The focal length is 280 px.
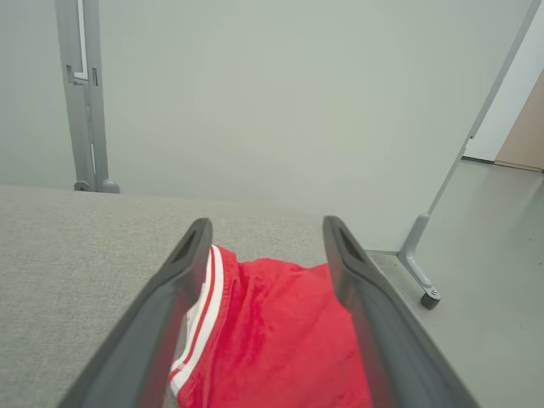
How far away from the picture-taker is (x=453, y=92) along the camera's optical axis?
2.431 ft

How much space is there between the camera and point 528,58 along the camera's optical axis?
2806mm

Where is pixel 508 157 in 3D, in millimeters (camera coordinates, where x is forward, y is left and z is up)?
(3372, -2811, 557)

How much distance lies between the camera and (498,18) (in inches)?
26.07

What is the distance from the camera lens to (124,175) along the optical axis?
0.691 meters

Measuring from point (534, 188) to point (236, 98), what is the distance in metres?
3.294

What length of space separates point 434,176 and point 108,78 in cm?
92.0

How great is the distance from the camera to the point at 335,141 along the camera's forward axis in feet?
2.463

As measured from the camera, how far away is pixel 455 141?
0.821m

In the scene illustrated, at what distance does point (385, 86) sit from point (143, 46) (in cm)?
57.1

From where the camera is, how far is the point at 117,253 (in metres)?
0.286

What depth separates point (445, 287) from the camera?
988 mm

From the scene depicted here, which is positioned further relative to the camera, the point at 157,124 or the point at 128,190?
the point at 128,190

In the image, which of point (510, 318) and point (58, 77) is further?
point (510, 318)

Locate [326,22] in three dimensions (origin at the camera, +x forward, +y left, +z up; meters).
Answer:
(0.608, -0.118, 0.399)

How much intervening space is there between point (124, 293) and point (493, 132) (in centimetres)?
406.5

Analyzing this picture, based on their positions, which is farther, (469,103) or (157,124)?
(469,103)
